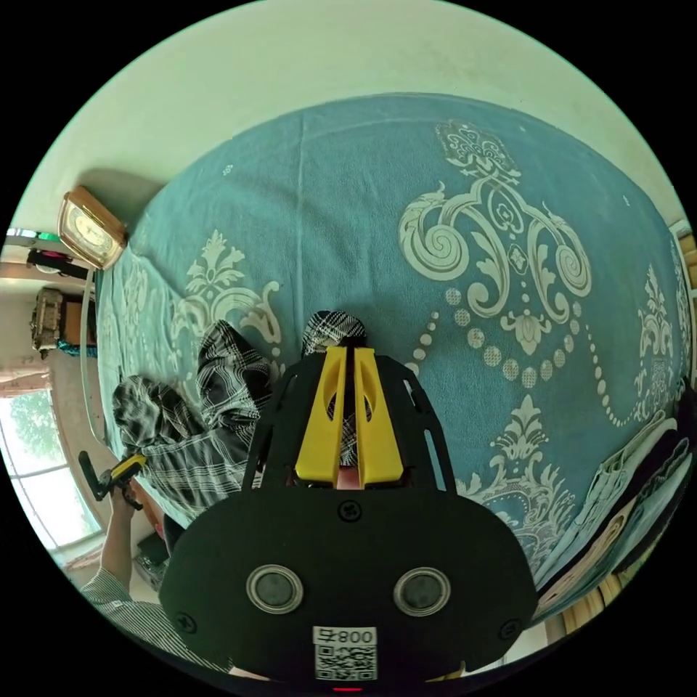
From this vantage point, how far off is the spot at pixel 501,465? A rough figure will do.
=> Measured from the camera, the spot at pixel 501,465 is 6 inches away.
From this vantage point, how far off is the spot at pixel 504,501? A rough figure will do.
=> Measured from the camera, the spot at pixel 504,501 is 6 inches away.
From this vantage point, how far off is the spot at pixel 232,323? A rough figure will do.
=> Measured from the camera, the spot at pixel 232,323 is 8 inches away.
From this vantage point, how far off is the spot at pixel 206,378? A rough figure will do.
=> Measured from the camera, the spot at pixel 206,378 is 7 inches away.
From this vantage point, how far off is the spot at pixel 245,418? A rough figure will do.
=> Measured from the camera, the spot at pixel 245,418 is 7 inches away.
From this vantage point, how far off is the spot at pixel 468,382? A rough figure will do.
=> Measured from the camera, the spot at pixel 468,382 is 6 inches away.
